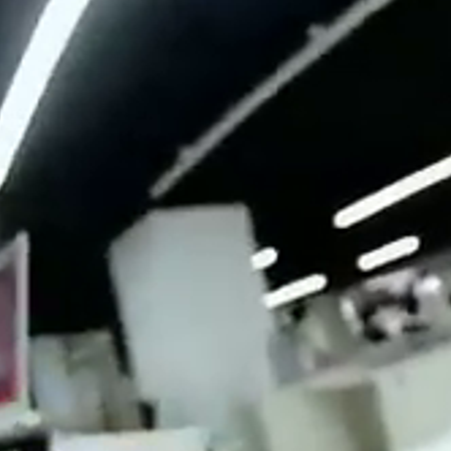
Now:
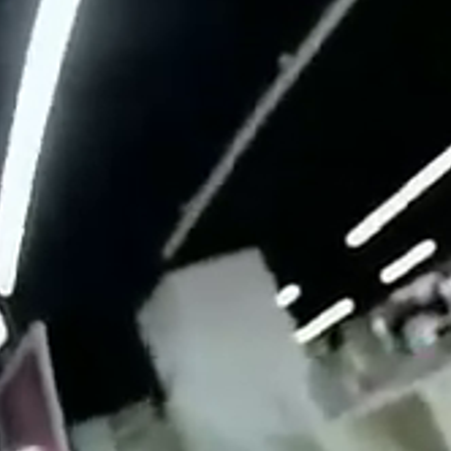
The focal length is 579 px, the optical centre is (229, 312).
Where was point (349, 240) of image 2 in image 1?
[336, 219]
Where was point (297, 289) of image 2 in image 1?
[275, 254]
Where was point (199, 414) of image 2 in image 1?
[154, 355]
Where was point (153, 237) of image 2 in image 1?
[145, 174]
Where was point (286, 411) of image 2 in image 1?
[239, 370]
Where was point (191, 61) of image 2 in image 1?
[224, 9]
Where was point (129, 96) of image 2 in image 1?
[154, 30]
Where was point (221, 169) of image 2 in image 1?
[228, 122]
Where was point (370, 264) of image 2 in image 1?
[351, 247]
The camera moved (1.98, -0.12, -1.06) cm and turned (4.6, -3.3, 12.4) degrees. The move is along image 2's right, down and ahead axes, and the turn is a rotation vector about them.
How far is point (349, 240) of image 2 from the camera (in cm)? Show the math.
Match in image 1: (336, 219)
Lens distortion: small
With the camera's turn undone = (336, 219) rotated by (-4.6, 3.3, -12.4) degrees = (352, 241)
Disparity in x = 352 - 349 = 3 px, too small to triangulate
Depth by eye ≈ 519.8 cm
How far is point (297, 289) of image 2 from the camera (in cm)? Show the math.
Match in image 1: (275, 254)
Lens distortion: small
With the camera's turn undone = (275, 254) rotated by (-4.6, 3.3, -12.4) degrees = (300, 288)
Disparity in x = 300 - 297 = 3 px, too small to triangulate
Depth by eye ≈ 535.9 cm
